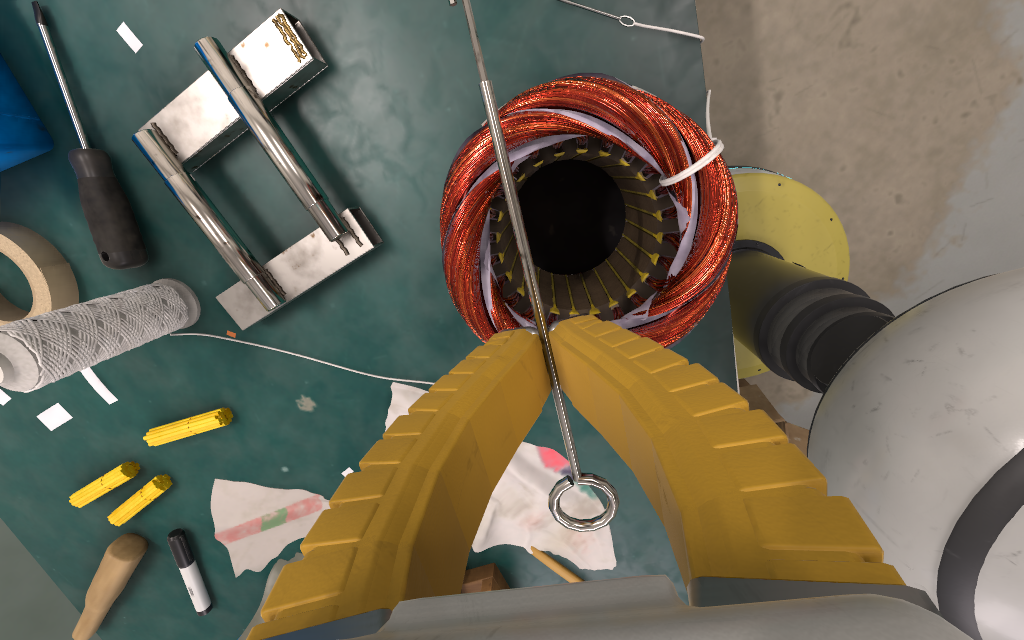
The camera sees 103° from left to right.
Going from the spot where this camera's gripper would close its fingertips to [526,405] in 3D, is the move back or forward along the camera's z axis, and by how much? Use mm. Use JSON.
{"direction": "back", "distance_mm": 25}

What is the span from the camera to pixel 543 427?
432mm

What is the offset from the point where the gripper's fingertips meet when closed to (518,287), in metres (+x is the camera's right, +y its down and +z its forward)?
(-0.012, -0.033, 0.073)

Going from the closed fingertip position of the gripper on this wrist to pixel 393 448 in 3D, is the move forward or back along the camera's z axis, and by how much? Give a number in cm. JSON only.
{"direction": "back", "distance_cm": 6.6}

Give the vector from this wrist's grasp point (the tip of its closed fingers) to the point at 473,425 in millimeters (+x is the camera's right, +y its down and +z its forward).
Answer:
(-26, 14, -54)

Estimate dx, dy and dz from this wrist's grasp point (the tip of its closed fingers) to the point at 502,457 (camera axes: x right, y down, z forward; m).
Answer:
(-0.018, 0.028, -0.041)

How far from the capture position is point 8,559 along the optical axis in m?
1.546

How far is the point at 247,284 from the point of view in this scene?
1.169 feet

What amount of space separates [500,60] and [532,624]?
36.6cm

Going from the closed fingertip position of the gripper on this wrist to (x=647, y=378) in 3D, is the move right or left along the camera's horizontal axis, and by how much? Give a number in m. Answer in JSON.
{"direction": "right", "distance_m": 0.019}

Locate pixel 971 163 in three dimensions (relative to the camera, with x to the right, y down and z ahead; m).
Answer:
(1.102, -0.375, 0.986)

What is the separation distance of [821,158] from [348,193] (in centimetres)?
114.1

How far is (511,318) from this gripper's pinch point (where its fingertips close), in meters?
0.053

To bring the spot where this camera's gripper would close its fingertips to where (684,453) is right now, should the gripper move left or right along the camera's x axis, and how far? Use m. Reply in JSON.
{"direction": "right", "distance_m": 0.017}

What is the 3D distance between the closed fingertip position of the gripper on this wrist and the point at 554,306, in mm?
82

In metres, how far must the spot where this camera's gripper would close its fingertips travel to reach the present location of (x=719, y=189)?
0.105

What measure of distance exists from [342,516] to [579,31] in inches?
14.07

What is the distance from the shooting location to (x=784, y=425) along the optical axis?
961 millimetres

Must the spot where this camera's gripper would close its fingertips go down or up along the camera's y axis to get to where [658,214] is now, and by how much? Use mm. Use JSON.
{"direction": "up", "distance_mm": 70}

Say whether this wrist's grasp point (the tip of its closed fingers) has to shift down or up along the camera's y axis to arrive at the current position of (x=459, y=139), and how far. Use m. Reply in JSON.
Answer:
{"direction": "up", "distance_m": 0.166}
